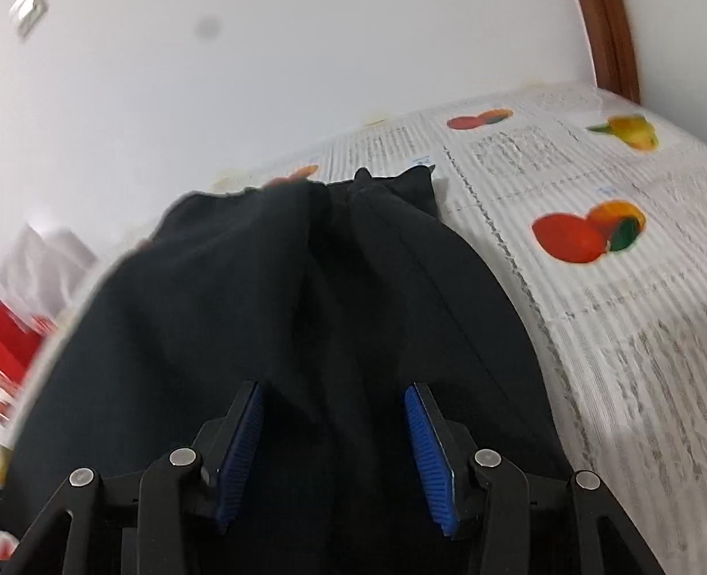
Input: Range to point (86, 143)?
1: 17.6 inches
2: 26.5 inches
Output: 1
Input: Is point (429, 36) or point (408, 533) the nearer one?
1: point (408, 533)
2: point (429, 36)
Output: 1
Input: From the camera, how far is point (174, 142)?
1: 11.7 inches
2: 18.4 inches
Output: 2
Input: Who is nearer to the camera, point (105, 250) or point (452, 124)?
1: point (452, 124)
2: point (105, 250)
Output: 1
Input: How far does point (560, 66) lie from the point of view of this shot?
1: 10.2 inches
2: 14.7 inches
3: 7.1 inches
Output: 2
